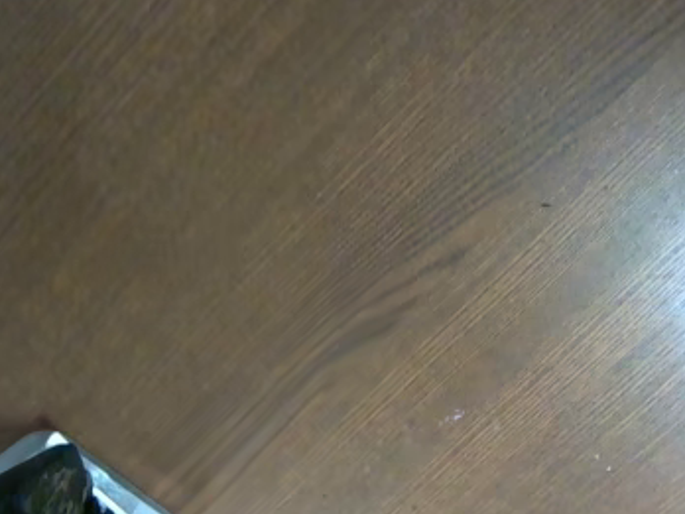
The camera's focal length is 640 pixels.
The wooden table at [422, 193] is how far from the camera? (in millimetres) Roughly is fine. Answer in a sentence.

Along the camera's viewing axis, the wooden table at [422, 193] is 311 millimeters out.

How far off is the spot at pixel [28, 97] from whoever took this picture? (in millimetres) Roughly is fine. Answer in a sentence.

The camera sees the spot at pixel [28, 97] at a depth of 316 millimeters.

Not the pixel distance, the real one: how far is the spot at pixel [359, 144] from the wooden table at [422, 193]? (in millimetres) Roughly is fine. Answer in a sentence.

The distance of the spot at pixel [359, 144] from the wooden table at [422, 193] is about 39 millimeters.

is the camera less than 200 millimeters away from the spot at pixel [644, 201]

no

